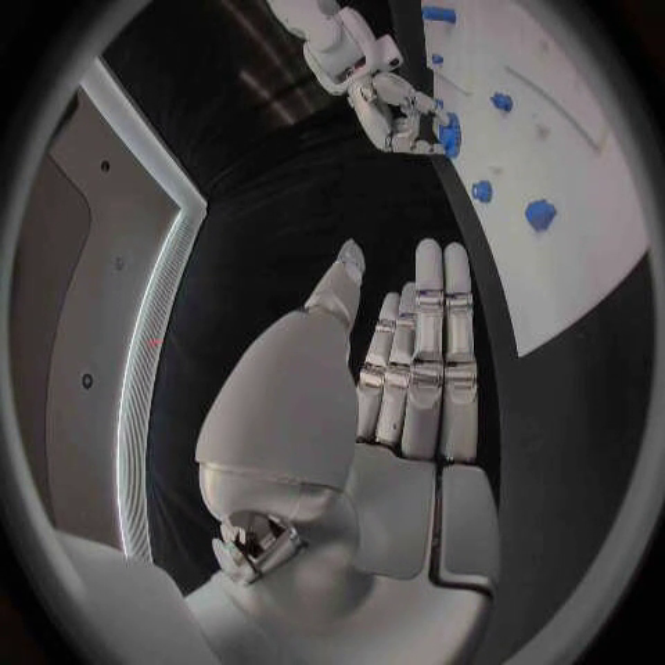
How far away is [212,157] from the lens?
3.477 feet

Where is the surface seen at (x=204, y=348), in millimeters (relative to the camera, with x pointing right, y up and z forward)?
(-662, -64, 816)

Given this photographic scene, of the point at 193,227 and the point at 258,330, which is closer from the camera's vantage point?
the point at 258,330

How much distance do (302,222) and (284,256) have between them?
0.198m

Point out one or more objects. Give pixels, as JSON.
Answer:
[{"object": "gear", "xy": [449, 135]}]

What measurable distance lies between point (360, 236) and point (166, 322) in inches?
47.96

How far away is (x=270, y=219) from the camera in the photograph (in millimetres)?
1018

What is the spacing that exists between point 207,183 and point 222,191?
0.155 meters

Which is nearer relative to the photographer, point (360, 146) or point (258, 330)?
point (258, 330)

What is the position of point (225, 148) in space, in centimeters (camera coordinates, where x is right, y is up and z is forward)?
(-86.5, 115.7, 105.6)

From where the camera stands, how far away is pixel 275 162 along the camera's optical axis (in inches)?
50.42

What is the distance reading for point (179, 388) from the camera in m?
0.771

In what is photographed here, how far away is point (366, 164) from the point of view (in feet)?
3.198

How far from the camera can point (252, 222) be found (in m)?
1.053

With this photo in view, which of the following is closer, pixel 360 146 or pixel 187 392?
pixel 187 392

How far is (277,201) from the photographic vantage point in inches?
42.09

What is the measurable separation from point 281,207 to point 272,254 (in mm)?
319

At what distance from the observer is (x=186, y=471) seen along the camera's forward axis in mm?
634
